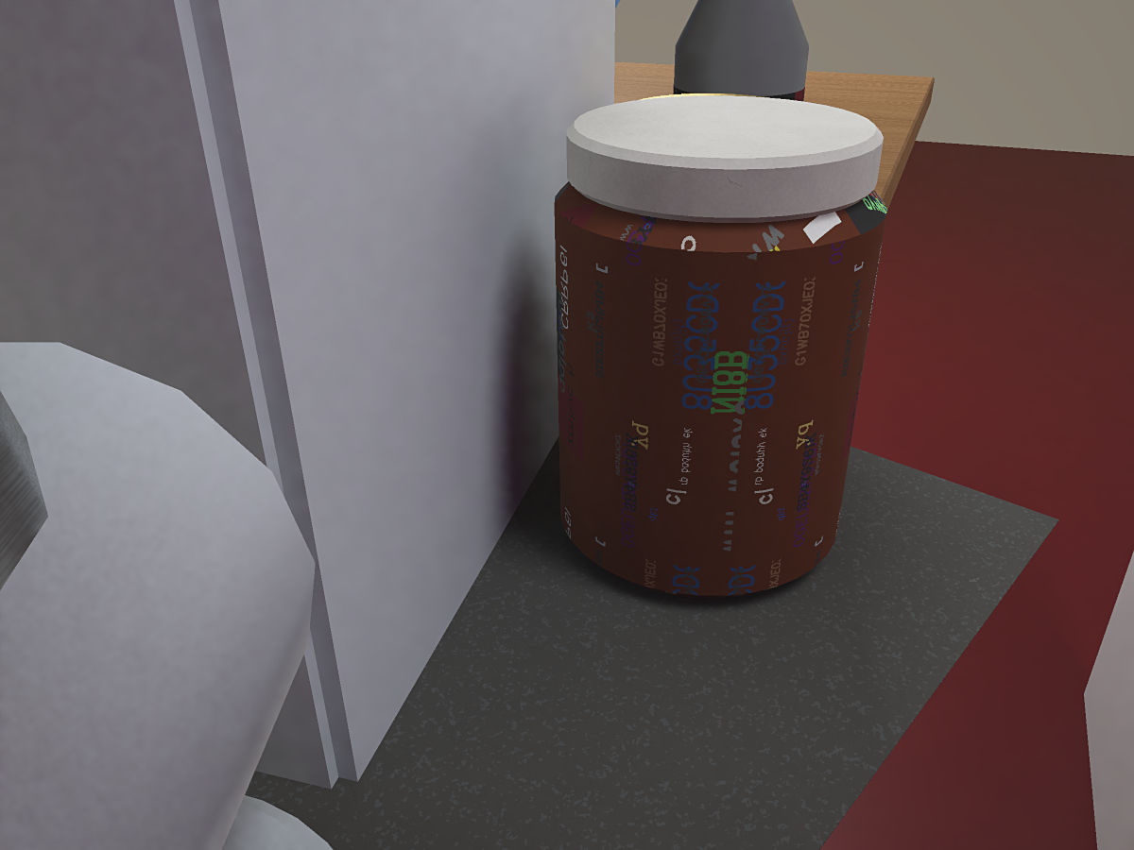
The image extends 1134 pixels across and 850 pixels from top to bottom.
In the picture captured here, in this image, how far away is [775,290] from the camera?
22.0cm

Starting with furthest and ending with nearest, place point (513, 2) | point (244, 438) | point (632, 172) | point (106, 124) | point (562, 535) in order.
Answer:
point (562, 535)
point (513, 2)
point (632, 172)
point (244, 438)
point (106, 124)

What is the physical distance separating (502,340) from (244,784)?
17.3cm

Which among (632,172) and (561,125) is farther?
(561,125)

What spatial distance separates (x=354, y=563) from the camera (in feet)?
0.659

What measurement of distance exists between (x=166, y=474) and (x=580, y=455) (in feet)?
0.521

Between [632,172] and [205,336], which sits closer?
[205,336]

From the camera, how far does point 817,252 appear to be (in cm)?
21.8

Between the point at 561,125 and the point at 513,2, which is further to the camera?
the point at 561,125

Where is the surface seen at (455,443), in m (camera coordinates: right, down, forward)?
(-0.030, 0.005, 0.250)

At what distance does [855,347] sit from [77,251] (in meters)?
0.180

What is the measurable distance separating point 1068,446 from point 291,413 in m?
2.082

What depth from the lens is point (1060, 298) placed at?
264.9 centimetres

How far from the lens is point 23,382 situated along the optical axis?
114 millimetres

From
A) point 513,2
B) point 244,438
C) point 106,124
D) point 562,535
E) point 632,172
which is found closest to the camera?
point 106,124

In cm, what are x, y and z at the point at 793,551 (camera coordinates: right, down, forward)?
(6.3, 3.5, 26.3)

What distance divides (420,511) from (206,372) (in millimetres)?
79

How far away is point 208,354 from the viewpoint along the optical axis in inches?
6.43

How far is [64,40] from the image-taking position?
14.2 centimetres

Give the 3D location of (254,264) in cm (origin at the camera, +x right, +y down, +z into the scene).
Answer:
(-5.2, -2.7, 15.6)

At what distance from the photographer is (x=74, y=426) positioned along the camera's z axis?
0.112m

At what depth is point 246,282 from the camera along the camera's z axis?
15.8 cm

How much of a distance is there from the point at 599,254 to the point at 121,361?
11.1 cm
